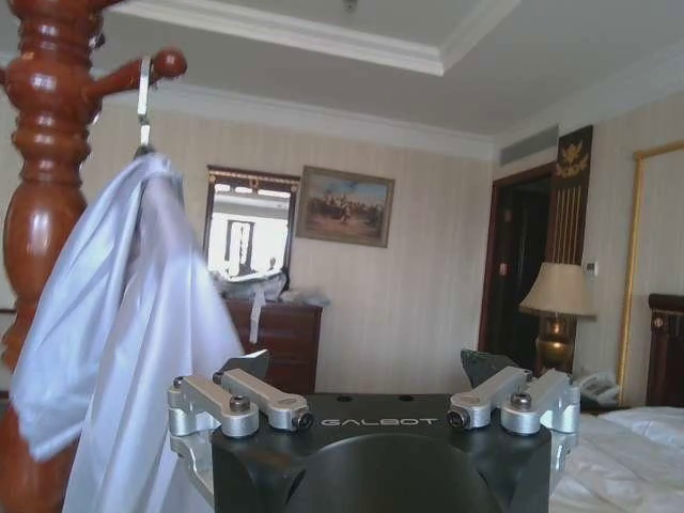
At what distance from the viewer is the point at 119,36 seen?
266.8 cm

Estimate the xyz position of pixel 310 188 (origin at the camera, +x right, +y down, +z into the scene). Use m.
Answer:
(-0.288, -0.629, 3.608)

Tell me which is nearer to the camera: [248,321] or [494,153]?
[248,321]

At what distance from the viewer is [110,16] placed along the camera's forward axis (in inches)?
96.05

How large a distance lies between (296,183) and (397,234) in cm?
99.9

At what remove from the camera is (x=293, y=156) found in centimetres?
358.8

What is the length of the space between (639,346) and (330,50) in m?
2.513

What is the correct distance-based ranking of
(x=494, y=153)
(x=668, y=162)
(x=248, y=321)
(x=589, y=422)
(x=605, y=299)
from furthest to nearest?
(x=494, y=153)
(x=248, y=321)
(x=605, y=299)
(x=668, y=162)
(x=589, y=422)

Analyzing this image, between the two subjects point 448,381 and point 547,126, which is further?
point 448,381

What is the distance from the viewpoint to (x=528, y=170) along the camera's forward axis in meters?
3.432

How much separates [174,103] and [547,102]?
114.17 inches

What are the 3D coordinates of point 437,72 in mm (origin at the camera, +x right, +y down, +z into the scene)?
(627, -1273, 2808)

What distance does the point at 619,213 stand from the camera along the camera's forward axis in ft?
8.287

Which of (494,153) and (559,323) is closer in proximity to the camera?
(559,323)

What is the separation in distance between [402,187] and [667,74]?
6.517ft

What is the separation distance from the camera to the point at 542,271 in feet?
8.736

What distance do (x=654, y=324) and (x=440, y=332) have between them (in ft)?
6.230

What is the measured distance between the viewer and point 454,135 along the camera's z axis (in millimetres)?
3903

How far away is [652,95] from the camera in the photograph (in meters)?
2.381

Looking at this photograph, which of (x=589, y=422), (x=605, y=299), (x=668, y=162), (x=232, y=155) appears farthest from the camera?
(x=232, y=155)

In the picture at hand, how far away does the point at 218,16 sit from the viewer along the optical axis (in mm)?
2491

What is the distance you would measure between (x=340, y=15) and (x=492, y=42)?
883mm

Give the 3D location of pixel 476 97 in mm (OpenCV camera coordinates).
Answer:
(989, -1232, 3141)
